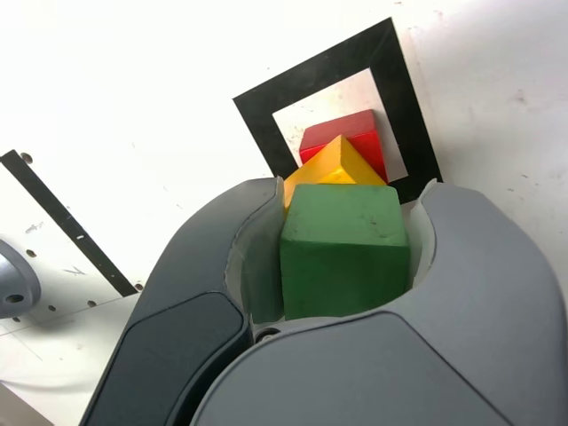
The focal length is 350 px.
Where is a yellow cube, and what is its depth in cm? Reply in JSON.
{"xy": [338, 164], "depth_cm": 13.8}
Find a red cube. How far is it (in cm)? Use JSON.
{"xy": [358, 126], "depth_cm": 18.0}
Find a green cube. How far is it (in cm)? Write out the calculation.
Position in the image: (343, 241)
Endpoints: (280, 252), (409, 252)
Size in pixels = 409 − 280 = 129 px
Real size ≈ 3.8 cm
Depth = focal length × real size ÷ size in pixels = 350 × 3.8 ÷ 129 = 10.3 cm
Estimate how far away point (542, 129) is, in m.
0.19
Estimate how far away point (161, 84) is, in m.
0.21
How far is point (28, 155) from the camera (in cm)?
25.5
